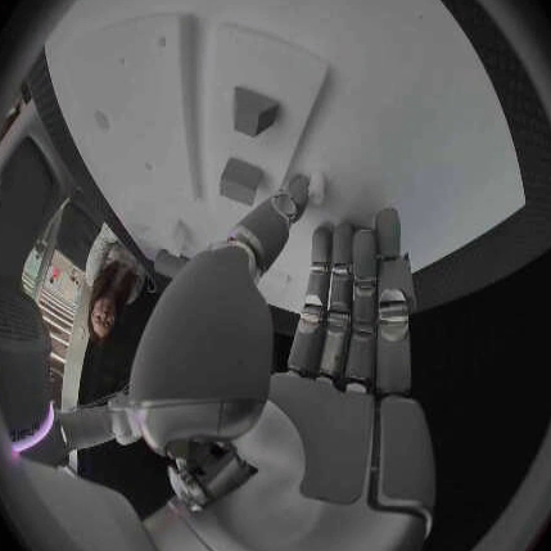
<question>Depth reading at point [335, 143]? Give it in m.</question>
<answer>0.081 m</answer>
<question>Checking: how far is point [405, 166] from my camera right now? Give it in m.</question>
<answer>0.077 m</answer>
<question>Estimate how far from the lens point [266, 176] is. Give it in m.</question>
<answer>0.100 m</answer>
